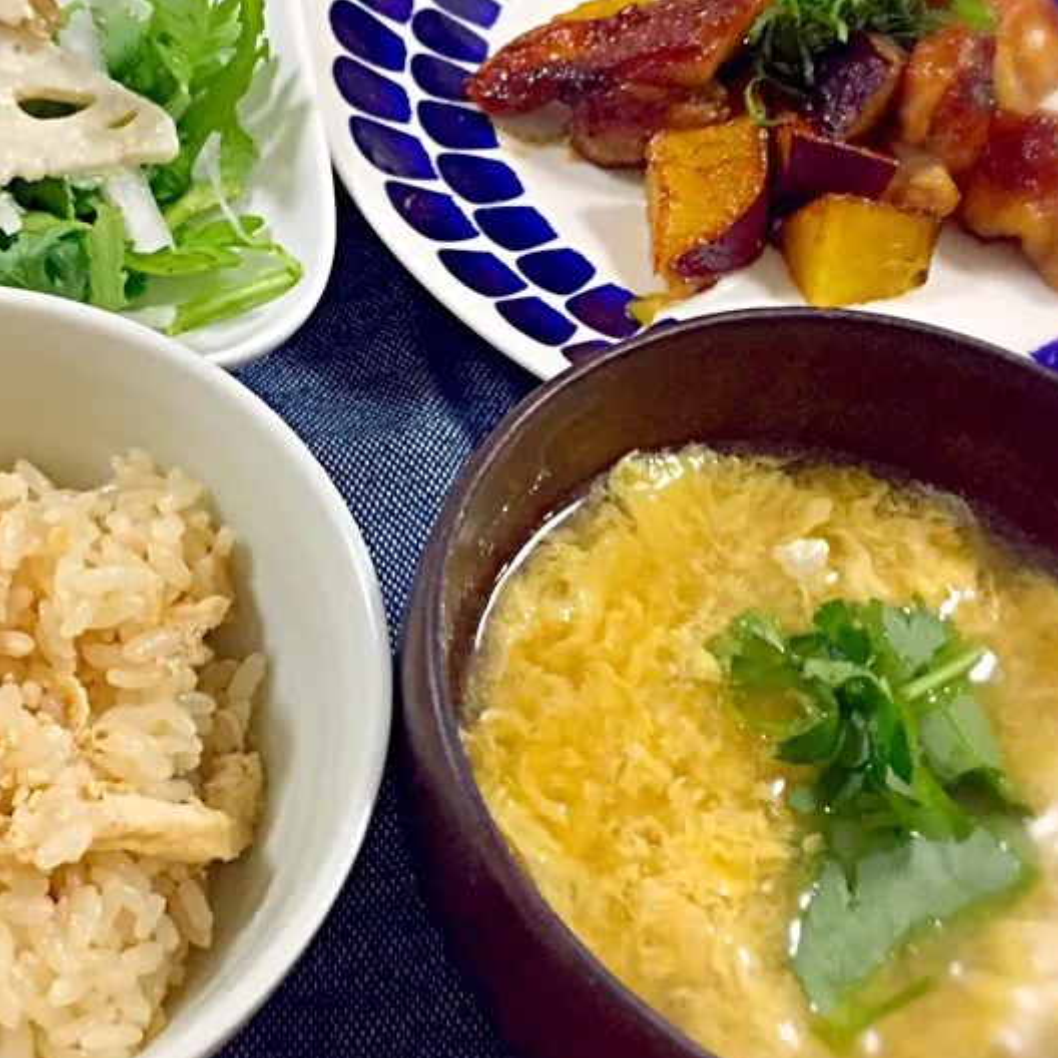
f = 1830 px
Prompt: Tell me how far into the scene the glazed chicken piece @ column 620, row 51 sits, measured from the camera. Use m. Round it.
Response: 0.37 metres

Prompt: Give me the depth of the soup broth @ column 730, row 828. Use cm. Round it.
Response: 24 centimetres

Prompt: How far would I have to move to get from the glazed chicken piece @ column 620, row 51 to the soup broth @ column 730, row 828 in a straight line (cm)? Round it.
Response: 18 centimetres

